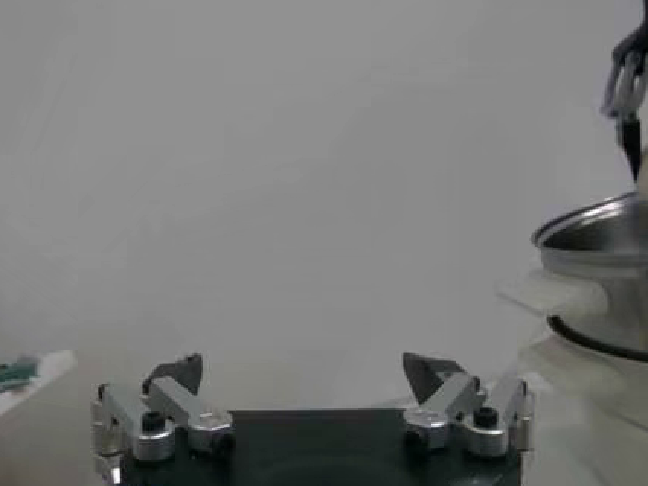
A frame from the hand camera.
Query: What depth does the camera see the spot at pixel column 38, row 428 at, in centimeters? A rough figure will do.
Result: Somewhere near 70 cm.
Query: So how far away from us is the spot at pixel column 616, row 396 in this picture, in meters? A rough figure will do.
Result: The spot at pixel column 616, row 396 sits about 0.37 m away.
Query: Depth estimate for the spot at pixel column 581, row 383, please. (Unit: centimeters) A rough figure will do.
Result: Its depth is about 38 cm.
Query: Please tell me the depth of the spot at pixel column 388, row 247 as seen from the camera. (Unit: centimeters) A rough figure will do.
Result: It's roughly 68 cm from the lens.
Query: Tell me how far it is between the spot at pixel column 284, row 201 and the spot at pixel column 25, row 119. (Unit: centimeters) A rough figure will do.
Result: 38 cm or so.
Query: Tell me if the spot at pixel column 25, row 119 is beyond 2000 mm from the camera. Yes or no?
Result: No.
